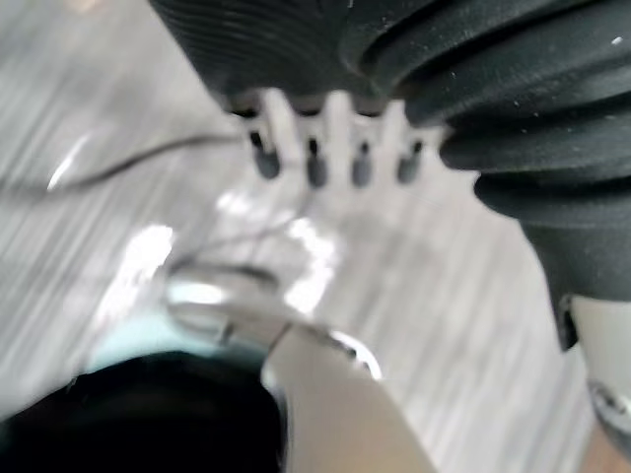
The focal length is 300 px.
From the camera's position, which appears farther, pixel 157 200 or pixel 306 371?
pixel 157 200

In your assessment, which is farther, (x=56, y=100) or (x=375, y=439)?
(x=56, y=100)

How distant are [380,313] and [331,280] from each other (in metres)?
0.134

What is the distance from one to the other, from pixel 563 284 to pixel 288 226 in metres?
0.488

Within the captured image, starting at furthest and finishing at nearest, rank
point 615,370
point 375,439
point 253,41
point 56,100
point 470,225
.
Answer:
point 470,225 > point 56,100 > point 375,439 > point 615,370 > point 253,41

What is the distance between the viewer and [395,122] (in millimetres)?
629

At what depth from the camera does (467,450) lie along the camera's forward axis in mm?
732

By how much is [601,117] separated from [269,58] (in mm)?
61

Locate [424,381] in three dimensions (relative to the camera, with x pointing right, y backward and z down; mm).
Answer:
(230, -683, 311)

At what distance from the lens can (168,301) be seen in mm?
520

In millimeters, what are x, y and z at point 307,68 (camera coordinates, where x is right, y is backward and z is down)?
(-4, -67, -39)

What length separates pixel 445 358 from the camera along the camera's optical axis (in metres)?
0.698

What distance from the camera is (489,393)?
744mm

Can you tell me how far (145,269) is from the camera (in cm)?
50.9

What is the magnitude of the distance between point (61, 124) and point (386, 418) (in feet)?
2.019

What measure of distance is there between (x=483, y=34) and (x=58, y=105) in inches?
25.35

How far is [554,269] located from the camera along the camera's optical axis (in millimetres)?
115

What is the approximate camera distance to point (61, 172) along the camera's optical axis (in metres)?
0.475

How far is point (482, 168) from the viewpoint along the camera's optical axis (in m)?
0.066

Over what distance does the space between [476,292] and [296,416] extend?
0.672 m

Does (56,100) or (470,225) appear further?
(470,225)

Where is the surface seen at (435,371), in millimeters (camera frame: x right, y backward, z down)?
(258, -692, 293)

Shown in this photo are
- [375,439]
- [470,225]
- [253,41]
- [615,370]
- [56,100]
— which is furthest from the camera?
[470,225]
